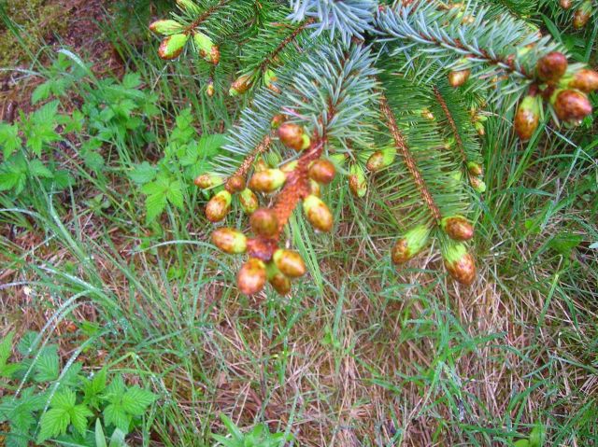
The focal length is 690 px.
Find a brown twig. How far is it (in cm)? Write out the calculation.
Position in the image: (408, 159)
Edge pixels: (380, 95), (438, 220)
Size in the image = √((438 − 380)² + (220 − 95)²) = 138 px
True size ≈ 6.8 cm
Depth = focal length × true size ÷ size in the image = 690 × 6.8 ÷ 138 = 34.0 cm
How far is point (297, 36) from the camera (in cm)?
37.2
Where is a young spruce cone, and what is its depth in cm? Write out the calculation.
Position in the image: (527, 117)
Edge pixels: (522, 139), (533, 96)
Size in the image = √((533 − 522)² + (139 − 96)²) = 44 px
True size ≈ 1.7 cm
Depth = focal length × true size ÷ size in the image = 690 × 1.7 ÷ 44 = 26.7 cm
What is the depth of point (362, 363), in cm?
48.0
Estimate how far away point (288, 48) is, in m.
0.370
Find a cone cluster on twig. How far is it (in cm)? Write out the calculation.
Position in the image: (270, 217)
Edge pixels: (242, 292), (300, 126)
Size in the image = √((300 − 242)² + (292 − 126)²) = 176 px
True size ≈ 6.9 cm
Depth = focal length × true size ÷ size in the image = 690 × 6.9 ÷ 176 = 27.1 cm
